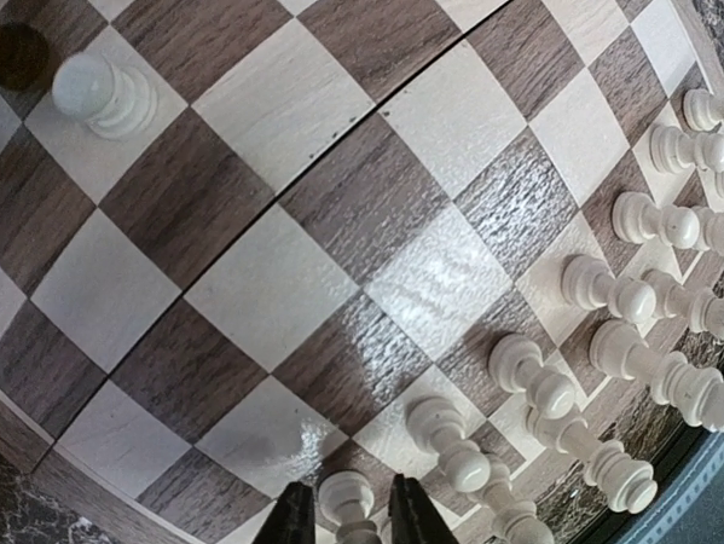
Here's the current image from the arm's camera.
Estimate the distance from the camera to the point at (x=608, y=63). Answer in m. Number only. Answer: 0.101
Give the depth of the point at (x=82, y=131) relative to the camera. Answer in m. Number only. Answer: 0.074
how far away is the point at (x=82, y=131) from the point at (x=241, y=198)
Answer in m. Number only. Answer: 0.041
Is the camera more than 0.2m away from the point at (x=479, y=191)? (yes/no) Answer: no
